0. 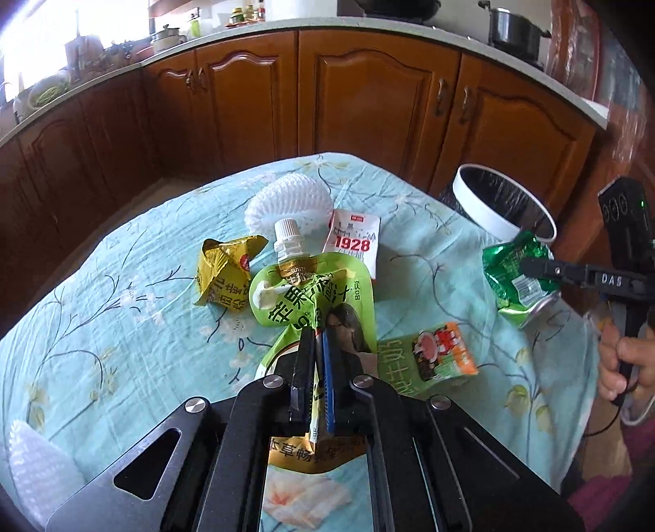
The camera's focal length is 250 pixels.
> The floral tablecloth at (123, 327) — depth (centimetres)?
17.3 centimeters.
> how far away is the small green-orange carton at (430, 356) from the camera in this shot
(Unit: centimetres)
13.6 centimeters.
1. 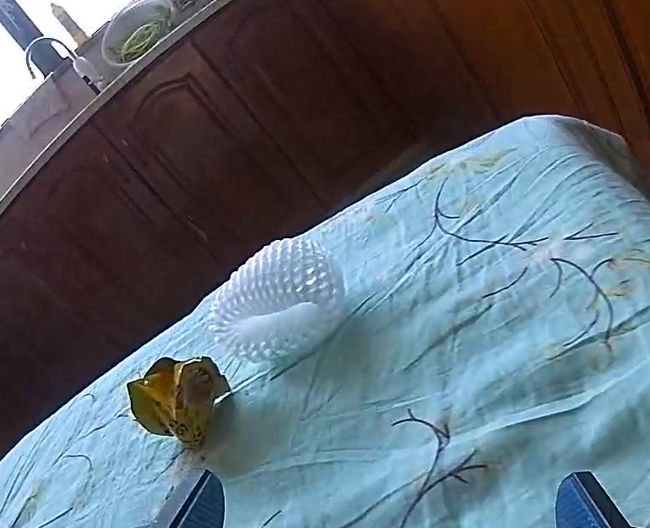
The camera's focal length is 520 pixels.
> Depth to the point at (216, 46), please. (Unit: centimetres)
131.2 centimeters.
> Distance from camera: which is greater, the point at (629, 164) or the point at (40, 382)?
The point at (40, 382).
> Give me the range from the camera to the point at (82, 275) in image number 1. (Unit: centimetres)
139.3 centimeters.
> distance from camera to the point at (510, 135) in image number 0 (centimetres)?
44.2 centimeters.
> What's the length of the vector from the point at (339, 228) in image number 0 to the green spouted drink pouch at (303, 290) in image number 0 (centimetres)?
11.4 centimeters.
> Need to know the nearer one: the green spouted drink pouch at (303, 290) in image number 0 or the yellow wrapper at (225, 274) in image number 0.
The green spouted drink pouch.
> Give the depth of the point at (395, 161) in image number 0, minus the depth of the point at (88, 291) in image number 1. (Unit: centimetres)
-74.0 centimeters.
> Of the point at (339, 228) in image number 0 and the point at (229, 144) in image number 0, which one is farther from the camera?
The point at (229, 144) in image number 0.
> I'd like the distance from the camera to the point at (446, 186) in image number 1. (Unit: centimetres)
34.3 centimeters.
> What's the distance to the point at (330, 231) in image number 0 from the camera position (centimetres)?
22.5 centimeters.
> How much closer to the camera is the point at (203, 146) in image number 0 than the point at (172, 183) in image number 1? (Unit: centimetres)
45.9 centimeters.
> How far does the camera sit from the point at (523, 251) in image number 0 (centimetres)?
16.9 centimeters.
